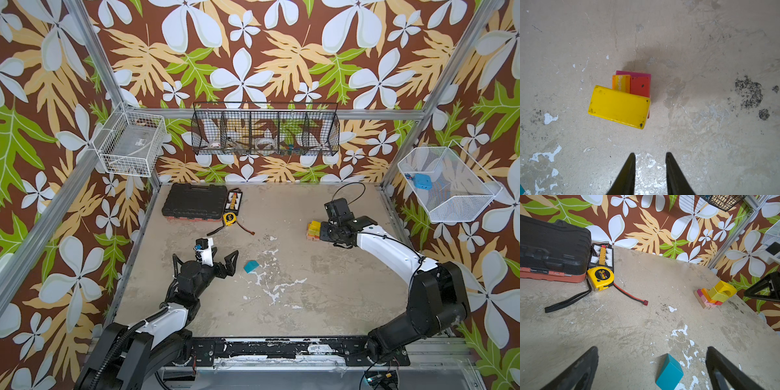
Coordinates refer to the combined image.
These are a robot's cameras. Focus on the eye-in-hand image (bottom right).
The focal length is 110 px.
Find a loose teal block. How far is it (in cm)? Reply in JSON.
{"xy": [670, 373], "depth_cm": 18.5}
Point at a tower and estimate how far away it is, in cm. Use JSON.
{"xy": [716, 294], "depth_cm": 36.5}
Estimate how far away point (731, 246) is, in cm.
75.5
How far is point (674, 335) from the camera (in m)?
0.268
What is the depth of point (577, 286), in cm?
25.2
